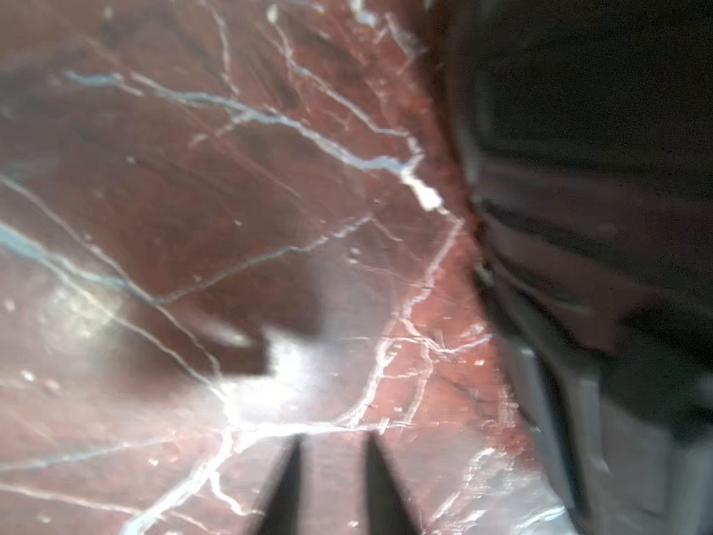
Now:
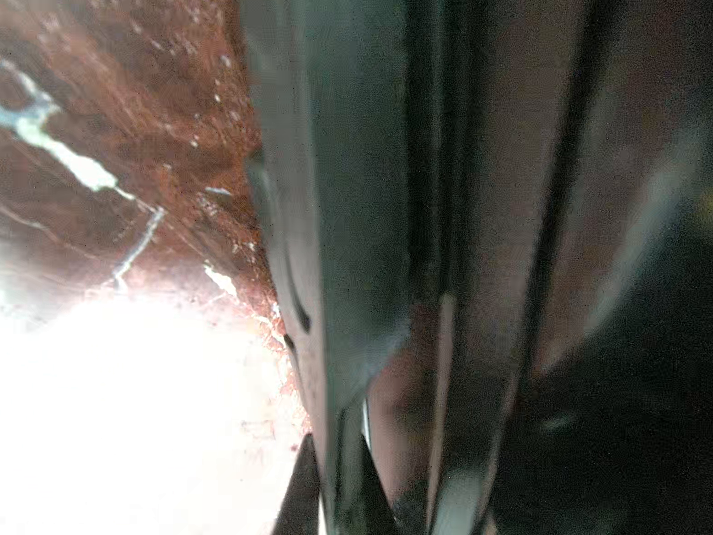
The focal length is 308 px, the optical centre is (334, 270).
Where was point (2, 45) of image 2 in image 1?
[405, 122]
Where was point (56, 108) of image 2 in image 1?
[423, 156]
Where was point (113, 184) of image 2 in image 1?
[439, 204]
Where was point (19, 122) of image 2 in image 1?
[403, 170]
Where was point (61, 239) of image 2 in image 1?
[407, 249]
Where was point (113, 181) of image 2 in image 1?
[439, 202]
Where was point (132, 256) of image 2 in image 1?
[438, 259]
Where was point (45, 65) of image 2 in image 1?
[421, 128]
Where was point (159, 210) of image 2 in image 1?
[460, 221]
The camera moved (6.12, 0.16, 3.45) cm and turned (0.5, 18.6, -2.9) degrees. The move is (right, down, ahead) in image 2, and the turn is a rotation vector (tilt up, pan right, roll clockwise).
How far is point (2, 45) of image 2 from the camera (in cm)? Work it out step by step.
In image 1: (405, 122)
Lens distortion: small, but non-square pixels can throw off triangulation
Estimated depth ~ 6.3 cm
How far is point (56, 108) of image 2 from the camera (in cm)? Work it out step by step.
In image 1: (423, 156)
Lens distortion: small, but non-square pixels can throw off triangulation
Estimated depth ~ 7.1 cm
